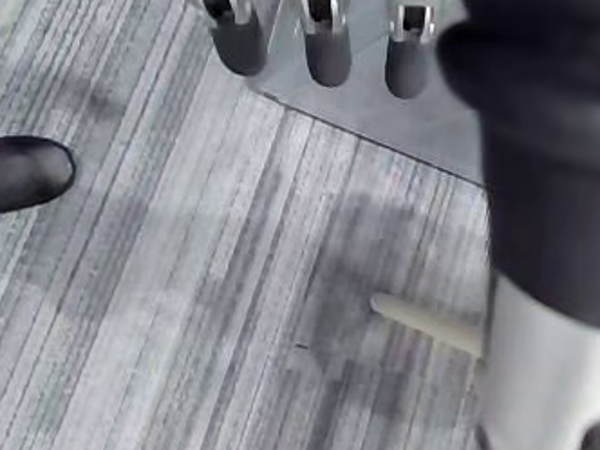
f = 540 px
Which one is closer up, the spot at (443, 13) or the spot at (174, 109)?
a) the spot at (174, 109) b) the spot at (443, 13)
b) the spot at (443, 13)
Which one is closer up, the spot at (141, 28) or the spot at (409, 239)?
a) the spot at (141, 28) b) the spot at (409, 239)
a) the spot at (141, 28)
What's the distance to the spot at (230, 143) from the camera position?
a) 2956 millimeters b) 1365 millimeters c) 631 millimeters d) 6399 millimeters
c) 631 millimeters
